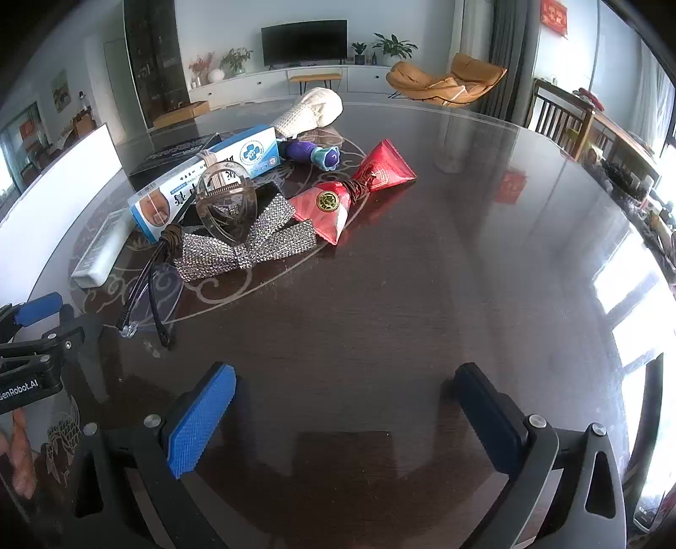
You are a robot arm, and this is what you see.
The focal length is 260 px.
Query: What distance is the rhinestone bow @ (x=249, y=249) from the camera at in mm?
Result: Maybe 147 mm.
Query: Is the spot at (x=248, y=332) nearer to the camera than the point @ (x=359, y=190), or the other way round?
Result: The spot at (x=248, y=332), I think.
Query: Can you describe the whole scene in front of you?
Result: I'm looking across a dark, glossy table with a cluster of small items on it, including a sparkly bow, a blue and white box and a shiny red packet. My black gripper fingers with blue padding show at the bottom. Behind the table is a living room with a television on a white cabinet, some plants and a tan lounge chair.
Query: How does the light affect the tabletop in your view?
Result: Bright window glare on the right
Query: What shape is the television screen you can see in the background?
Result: The television screen is rectangular.
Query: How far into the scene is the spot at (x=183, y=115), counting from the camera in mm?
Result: Around 2005 mm.
